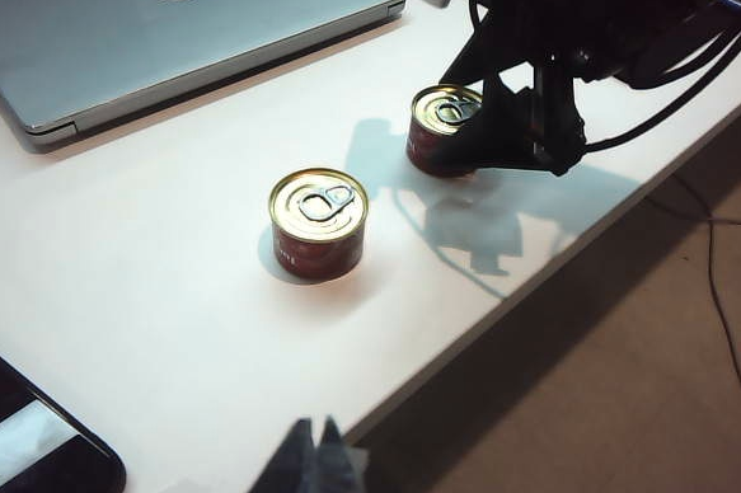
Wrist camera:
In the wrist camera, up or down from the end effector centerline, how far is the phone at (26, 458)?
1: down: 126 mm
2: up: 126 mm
1
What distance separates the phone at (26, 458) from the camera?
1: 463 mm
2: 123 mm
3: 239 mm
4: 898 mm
3
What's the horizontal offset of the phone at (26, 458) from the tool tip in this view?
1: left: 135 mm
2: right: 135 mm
1
